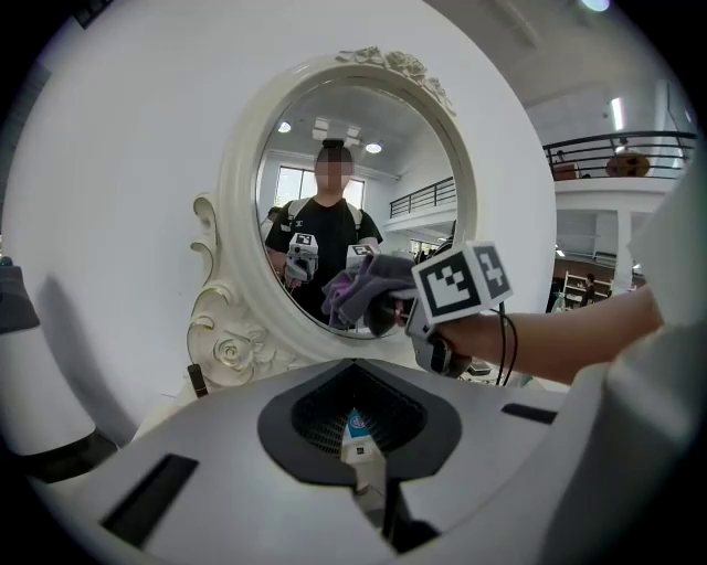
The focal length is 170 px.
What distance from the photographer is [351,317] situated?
242 millimetres

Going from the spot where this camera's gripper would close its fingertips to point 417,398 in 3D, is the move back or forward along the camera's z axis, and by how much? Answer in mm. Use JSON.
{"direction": "back", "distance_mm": 51}

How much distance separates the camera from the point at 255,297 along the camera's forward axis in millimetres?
217

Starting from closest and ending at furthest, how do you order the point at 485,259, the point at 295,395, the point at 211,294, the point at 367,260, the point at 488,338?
the point at 295,395
the point at 485,259
the point at 488,338
the point at 211,294
the point at 367,260

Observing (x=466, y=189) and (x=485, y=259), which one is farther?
(x=466, y=189)

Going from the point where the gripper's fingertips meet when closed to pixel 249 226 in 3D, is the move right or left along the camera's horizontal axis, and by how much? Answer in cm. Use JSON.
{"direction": "left", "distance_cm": 14.9}

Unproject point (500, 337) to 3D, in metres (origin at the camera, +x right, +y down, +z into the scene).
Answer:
(0.169, 0.065, 0.148)

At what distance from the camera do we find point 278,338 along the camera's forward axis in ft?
0.78

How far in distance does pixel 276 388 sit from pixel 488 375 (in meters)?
0.52

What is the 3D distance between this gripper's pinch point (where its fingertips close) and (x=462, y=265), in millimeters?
119

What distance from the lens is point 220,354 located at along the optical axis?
204mm

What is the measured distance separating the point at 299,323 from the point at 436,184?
4.88 metres

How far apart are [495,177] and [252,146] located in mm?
574

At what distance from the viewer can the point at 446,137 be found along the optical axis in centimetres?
31.4

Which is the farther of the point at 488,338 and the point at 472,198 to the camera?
the point at 472,198

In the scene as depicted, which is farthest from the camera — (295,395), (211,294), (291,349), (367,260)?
(367,260)

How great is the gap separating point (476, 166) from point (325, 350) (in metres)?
0.54

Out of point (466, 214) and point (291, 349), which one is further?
point (466, 214)

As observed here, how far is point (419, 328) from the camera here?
0.600 ft

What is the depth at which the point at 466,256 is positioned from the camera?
0.14m

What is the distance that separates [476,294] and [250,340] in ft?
0.98

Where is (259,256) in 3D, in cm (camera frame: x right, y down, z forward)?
(-13.0, -3.3, 21.3)

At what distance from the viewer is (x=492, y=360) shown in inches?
6.14

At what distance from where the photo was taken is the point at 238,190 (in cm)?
18.5

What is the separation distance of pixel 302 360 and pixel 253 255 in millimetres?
189

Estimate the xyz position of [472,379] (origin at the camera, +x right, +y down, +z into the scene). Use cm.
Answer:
(29.5, 24.5, 32.5)

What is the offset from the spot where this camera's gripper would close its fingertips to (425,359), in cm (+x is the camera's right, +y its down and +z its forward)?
(9.1, 5.3, 9.2)
